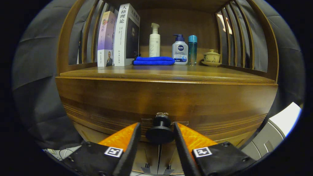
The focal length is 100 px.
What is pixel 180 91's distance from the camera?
135 millimetres

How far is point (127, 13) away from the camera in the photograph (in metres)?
0.231

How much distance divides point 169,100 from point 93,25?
1.300 ft

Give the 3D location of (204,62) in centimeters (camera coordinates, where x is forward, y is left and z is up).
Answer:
(37.3, -19.7, 12.3)

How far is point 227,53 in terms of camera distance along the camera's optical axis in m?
0.345

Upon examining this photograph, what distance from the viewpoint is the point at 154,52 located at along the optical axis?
357mm

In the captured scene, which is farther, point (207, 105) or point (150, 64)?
point (150, 64)

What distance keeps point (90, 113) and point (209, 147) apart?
214 millimetres

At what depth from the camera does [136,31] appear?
0.348m

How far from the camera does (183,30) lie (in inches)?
16.03

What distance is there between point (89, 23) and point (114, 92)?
318 mm

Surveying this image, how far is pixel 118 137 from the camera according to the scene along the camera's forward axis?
0.099m

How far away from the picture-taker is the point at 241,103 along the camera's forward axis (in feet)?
0.426

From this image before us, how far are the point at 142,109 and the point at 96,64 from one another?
294mm

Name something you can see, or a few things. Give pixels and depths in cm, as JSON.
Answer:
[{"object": "drawer knob", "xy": [159, 132], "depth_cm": 12.3}]

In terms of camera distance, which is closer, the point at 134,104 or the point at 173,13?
the point at 134,104

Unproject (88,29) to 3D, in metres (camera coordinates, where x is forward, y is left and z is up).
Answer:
(0.223, 0.235, 0.224)

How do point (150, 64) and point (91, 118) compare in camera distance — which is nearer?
point (91, 118)
